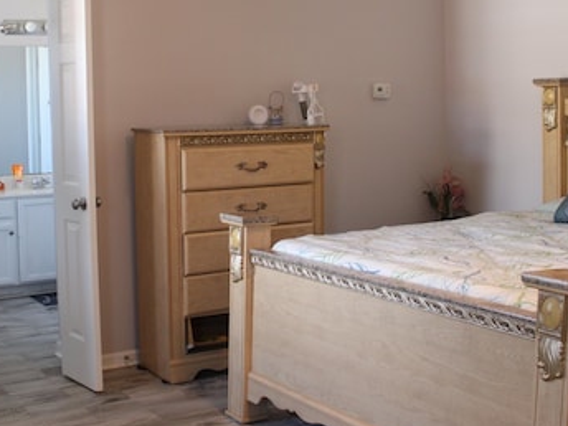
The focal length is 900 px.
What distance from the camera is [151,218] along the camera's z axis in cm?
449

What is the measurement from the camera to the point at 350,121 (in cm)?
545

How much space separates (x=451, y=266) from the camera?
320 centimetres

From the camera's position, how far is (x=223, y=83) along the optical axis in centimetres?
495

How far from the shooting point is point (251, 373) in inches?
150

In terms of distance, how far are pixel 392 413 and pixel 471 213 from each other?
284 centimetres

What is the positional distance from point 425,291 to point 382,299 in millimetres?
215

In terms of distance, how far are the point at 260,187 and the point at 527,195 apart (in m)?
1.69

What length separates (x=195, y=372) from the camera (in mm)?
4492

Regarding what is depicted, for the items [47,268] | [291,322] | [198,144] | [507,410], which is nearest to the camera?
[507,410]

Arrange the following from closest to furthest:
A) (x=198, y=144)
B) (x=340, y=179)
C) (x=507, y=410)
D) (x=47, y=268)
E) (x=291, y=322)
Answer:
(x=507, y=410), (x=291, y=322), (x=198, y=144), (x=340, y=179), (x=47, y=268)

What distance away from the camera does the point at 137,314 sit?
475 centimetres

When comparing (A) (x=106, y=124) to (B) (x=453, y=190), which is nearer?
(A) (x=106, y=124)

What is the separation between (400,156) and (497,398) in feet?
10.3

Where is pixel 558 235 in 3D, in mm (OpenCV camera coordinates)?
(1178, 93, 3988)

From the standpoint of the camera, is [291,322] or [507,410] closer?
[507,410]

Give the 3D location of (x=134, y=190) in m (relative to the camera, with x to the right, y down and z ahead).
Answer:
(-0.78, -0.12, 4.68)

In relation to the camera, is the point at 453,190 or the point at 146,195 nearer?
the point at 146,195

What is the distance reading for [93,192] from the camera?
418cm

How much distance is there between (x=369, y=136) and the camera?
5.54 m

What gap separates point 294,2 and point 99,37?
1.23 metres

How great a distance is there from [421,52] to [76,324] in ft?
9.10

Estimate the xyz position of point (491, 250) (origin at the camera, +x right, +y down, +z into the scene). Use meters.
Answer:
(0.81, 0.14, 3.61)
